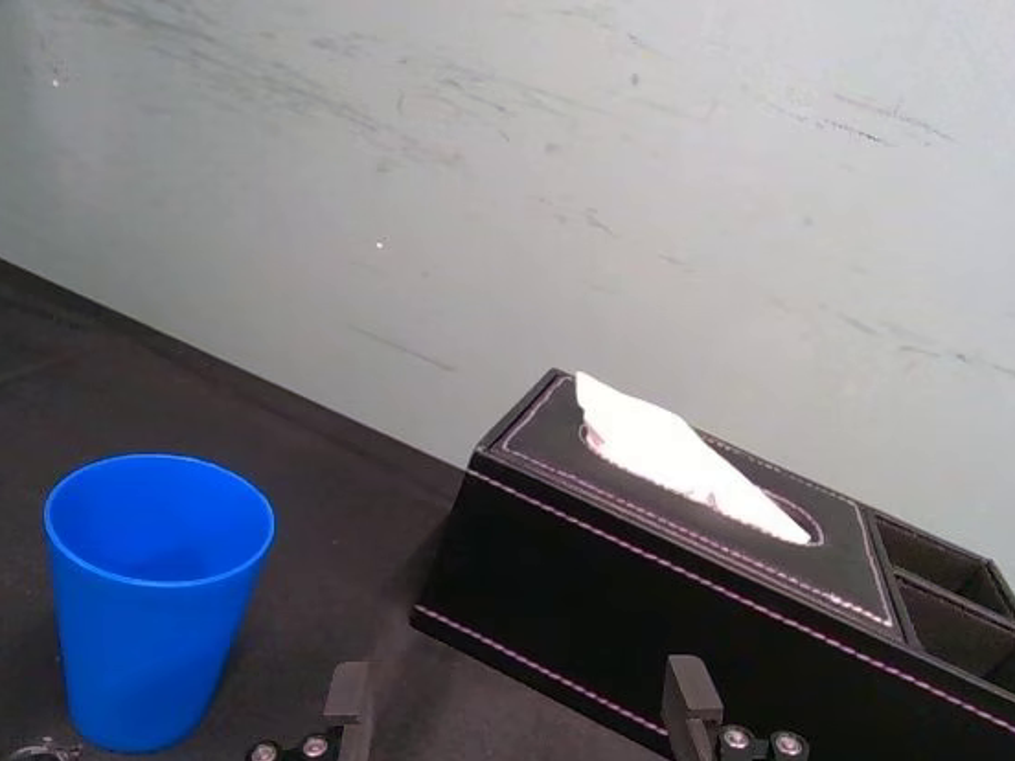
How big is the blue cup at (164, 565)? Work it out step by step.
Actual size ~ 9.4 cm
Edges: (150, 454), (187, 734)
Size in the image = sqrt((187 - 150)**2 + (734 - 454)**2) = 282 px
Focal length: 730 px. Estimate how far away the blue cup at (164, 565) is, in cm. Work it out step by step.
Depth = focal length * actual size / size in the image = 730 * 9.4 / 282 = 24.3 cm
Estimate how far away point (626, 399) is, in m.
0.324
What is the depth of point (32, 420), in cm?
36.6
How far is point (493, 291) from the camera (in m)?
0.673
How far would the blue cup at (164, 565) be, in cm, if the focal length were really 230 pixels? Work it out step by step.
Depth = focal length * actual size / size in the image = 230 * 9.4 / 282 = 7.7 cm
